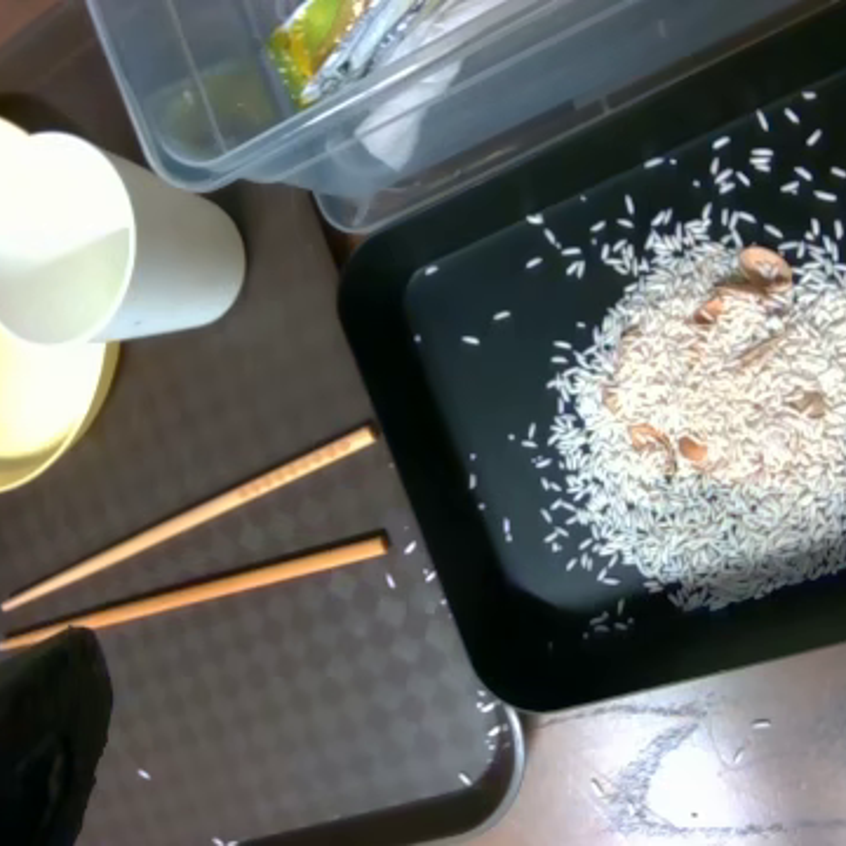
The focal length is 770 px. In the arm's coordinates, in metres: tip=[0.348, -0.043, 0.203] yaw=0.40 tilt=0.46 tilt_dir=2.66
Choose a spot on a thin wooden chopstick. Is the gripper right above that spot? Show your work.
Thin wooden chopstick: at (353, 442)
Spot straight below the gripper: (641, 467)
Offset right in the picture ≈ -0.121 m
Offset up in the picture ≈ 0.006 m
Picture right, in the arm's axes = (cos(yaw), sin(yaw)) = (cos(0.40), sin(0.40)) = (0.921, 0.389)
Picture up, in the arm's axes = (-sin(yaw), cos(yaw)) = (-0.389, 0.921)
Move = offset right * picture right + offset up * picture up = -0.121 * (0.921, 0.389) + 0.006 * (-0.389, 0.921) = (-0.114, -0.042) m
Target = tip + move = (0.348, -0.043) + (-0.114, -0.042) = (0.234, -0.085) m
Length of the move = sqrt((-0.114)^2 + (-0.042)^2) = 0.121 m
Lined up (within 0.02 m)? 0.121 >= 0.02, so no
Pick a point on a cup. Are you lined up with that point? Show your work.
Cup: at (109, 254)
Spot straight below the gripper: (641, 467)
Offset right in the picture ≈ -0.200 m
Offset up in the picture ≈ 0.082 m
Picture right, in the arm's axes = (cos(yaw), sin(yaw)) = (cos(0.40), sin(0.40)) = (0.921, 0.389)
Picture up, in the arm's axes = (-sin(yaw), cos(yaw)) = (-0.389, 0.921)
Move = offset right * picture right + offset up * picture up = -0.200 * (0.921, 0.389) + 0.082 * (-0.389, 0.921) = (-0.216, -0.002) m
Target = tip + move = (0.348, -0.043) + (-0.216, -0.002) = (0.132, -0.045) m
Length of the move = sqrt((-0.216)^2 + (-0.002)^2) = 0.216 m
Lined up (within 0.02 m)? 0.216 >= 0.02, so no
